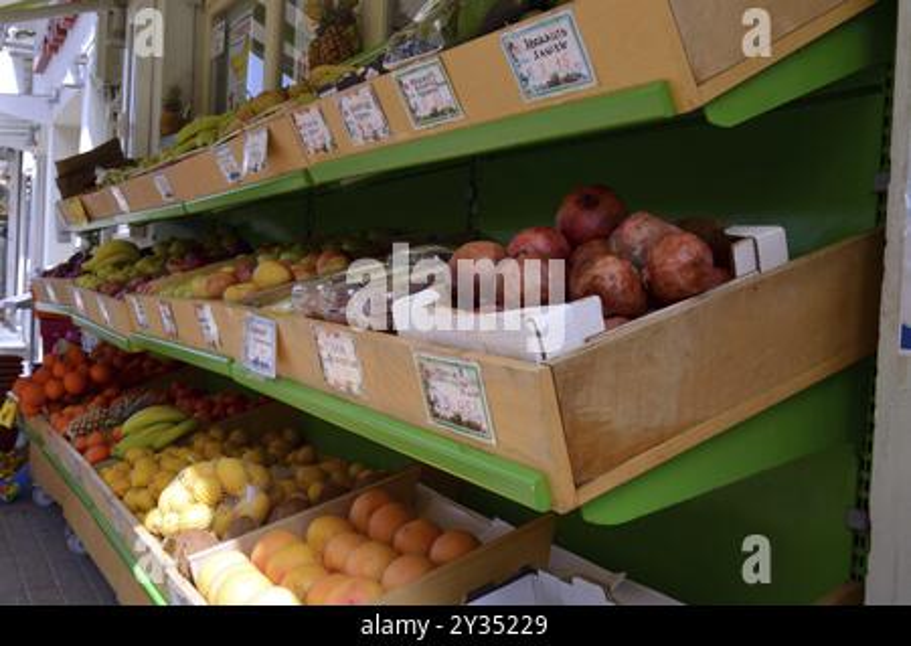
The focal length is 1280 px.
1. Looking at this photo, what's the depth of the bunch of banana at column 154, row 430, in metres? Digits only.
3.04
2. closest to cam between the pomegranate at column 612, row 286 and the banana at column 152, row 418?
pomegranate
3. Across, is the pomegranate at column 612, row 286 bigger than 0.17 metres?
no
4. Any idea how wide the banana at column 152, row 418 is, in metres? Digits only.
0.04
